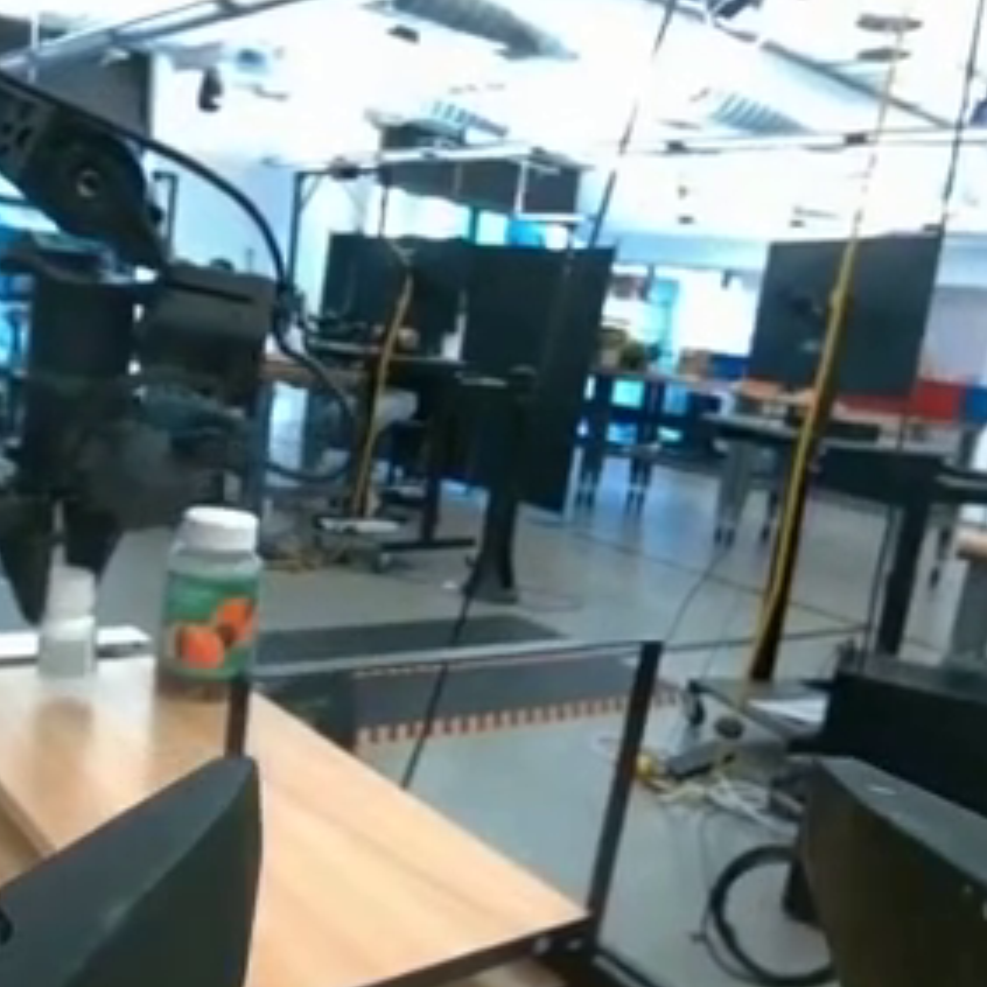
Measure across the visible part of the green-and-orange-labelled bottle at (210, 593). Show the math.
Real span ≈ 5.9 cm
Edge pixels: (166, 593), (260, 593)
Span in pixels = 260 − 166 = 94 px
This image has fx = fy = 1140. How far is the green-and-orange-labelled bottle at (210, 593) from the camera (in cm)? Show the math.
Distance = focal length × real span / span in pixels = 1140 × 5.9 / 94 = 71.6 cm
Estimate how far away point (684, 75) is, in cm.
452.5
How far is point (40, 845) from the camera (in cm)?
53.3
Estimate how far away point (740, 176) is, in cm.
454.8
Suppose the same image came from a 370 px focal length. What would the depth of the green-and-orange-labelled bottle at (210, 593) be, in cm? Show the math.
Distance = focal length × real span / span in pixels = 370 × 5.9 / 94 = 23.2 cm
